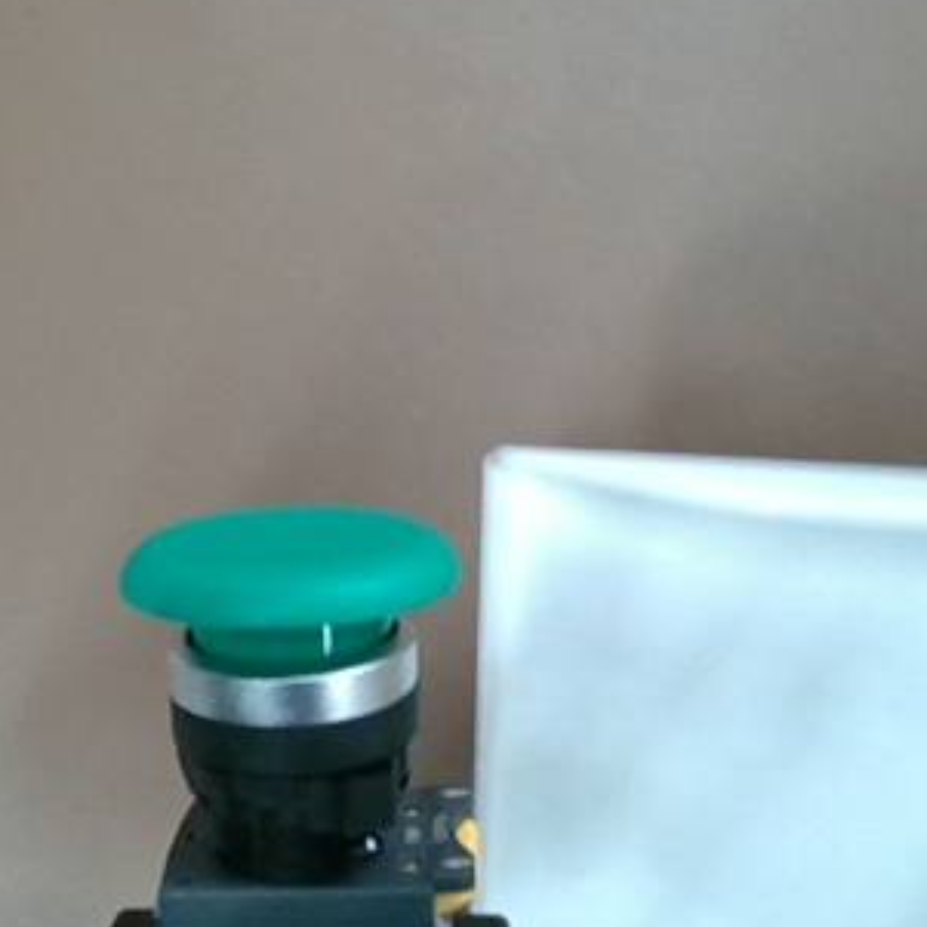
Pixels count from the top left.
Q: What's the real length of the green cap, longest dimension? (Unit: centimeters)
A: about 3.9 cm
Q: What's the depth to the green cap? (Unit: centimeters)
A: about 13.2 cm
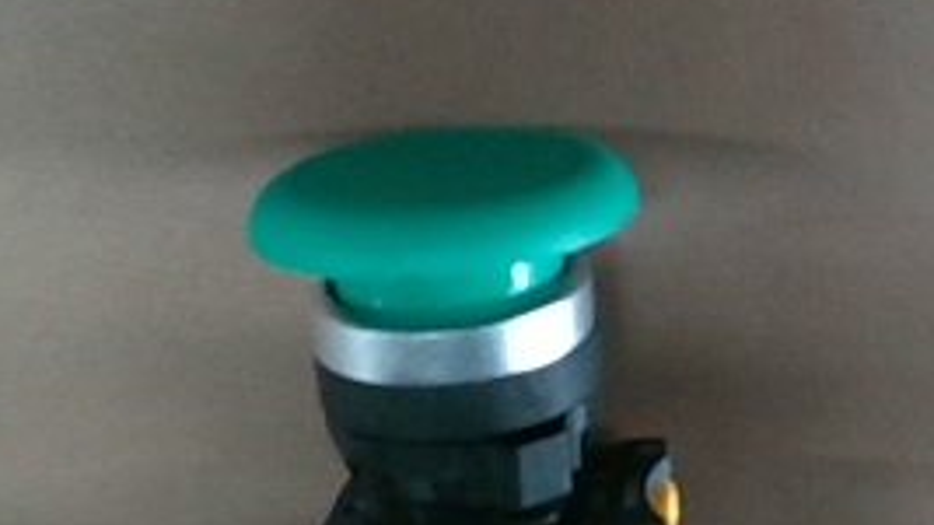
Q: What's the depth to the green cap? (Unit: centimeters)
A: about 13.0 cm
